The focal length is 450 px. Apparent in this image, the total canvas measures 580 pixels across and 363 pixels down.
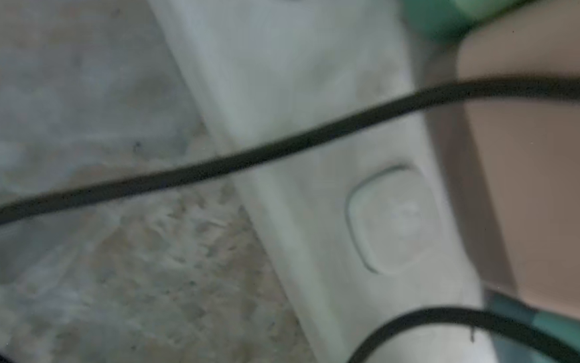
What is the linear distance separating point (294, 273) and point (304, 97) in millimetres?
25

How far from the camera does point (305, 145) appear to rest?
6.8 cm

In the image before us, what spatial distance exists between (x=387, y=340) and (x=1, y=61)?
0.077 meters

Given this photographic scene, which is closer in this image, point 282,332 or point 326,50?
point 326,50

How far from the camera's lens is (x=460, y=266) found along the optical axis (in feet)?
0.250

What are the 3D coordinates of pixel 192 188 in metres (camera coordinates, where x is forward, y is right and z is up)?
(0.096, -0.018, -0.002)

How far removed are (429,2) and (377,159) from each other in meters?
0.022

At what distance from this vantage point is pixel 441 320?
71mm

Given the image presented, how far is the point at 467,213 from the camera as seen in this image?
0.071m

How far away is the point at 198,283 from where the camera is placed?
0.316 feet

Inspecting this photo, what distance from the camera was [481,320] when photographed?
0.066 m

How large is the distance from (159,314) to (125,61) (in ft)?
0.146

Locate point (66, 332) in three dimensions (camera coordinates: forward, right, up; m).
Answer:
(0.092, -0.041, -0.027)

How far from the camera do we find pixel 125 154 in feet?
0.306

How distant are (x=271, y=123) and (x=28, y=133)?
46 mm

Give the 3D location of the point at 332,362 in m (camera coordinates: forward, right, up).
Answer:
(0.076, 0.007, -0.030)

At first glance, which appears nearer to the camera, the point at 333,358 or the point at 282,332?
the point at 333,358

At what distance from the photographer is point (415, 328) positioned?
75mm

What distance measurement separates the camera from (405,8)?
0.230ft

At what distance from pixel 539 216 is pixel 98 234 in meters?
0.078
